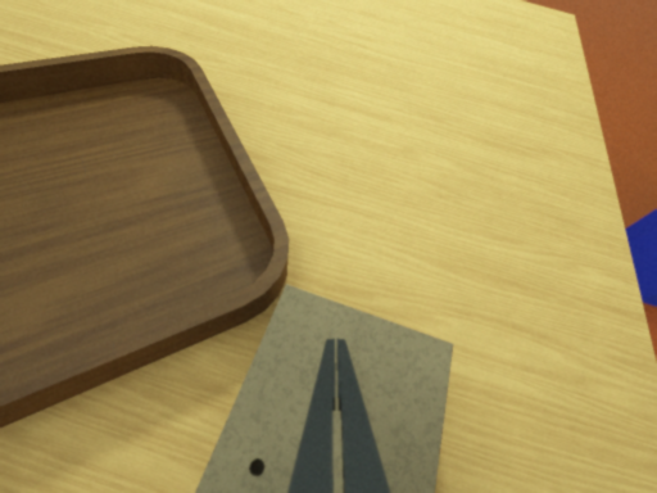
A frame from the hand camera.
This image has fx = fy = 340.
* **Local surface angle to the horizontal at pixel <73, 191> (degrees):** 0
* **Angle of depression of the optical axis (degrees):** 58
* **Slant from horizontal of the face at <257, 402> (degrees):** 0
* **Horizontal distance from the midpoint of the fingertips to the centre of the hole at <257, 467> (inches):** 2
